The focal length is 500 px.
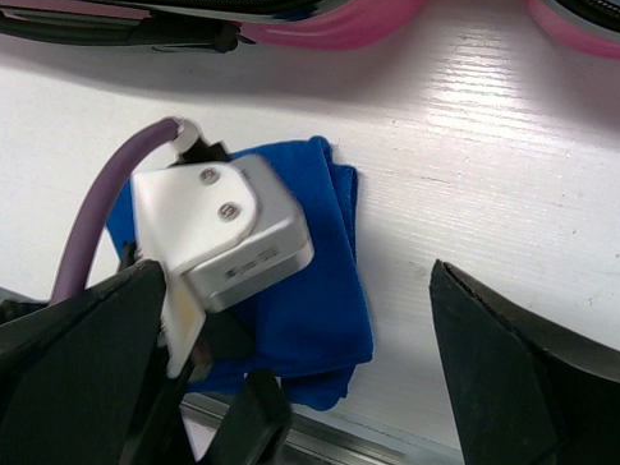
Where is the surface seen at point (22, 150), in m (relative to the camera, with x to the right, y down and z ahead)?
(-0.227, -0.065, 0.393)

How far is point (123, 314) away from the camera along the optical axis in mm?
121

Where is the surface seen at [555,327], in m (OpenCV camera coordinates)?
(0.047, 0.018, 0.095)

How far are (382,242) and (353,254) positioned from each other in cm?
2.0

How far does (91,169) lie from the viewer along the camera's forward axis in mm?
372

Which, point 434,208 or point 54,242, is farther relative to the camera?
point 54,242

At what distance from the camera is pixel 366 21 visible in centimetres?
23.6

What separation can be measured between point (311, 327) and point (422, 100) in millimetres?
146

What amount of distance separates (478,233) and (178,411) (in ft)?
0.593

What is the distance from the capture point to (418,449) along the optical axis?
1.008 feet

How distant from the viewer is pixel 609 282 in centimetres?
25.9

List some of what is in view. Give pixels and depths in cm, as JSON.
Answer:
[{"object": "blue cloth", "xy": [324, 274], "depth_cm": 28.7}]

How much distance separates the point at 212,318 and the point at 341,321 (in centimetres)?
7.4

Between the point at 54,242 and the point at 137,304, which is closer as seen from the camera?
the point at 137,304

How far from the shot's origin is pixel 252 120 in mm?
321

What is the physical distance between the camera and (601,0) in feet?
0.524

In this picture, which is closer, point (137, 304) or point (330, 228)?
point (137, 304)

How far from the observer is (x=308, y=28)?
23.3 centimetres
